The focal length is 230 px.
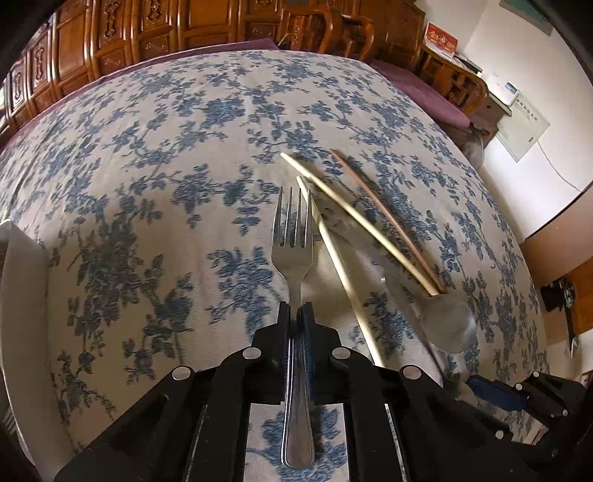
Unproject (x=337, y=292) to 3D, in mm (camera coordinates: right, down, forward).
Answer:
(26, 25, 141)

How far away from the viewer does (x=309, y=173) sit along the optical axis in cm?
17.7

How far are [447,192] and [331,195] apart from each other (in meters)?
0.155

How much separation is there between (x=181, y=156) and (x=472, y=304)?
291mm

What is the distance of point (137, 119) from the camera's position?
0.189 meters

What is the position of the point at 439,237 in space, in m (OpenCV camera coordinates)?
(0.131, -0.014, 0.179)

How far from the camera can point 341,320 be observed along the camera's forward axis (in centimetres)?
13.4

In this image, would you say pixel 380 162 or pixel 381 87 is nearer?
pixel 380 162

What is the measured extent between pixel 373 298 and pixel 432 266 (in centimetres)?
6.7

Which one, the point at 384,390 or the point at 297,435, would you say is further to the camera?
the point at 297,435

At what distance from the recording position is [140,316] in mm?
113

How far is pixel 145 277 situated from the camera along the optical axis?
0.403ft

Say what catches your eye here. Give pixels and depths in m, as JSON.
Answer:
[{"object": "cloth", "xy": [148, 156], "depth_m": 0.166}]

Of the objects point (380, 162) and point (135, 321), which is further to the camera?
point (380, 162)

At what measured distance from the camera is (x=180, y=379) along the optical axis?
0.205 ft

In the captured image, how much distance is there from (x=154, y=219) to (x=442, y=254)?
23.5cm

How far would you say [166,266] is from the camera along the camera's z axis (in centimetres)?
12.9

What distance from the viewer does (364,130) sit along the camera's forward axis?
0.760 ft
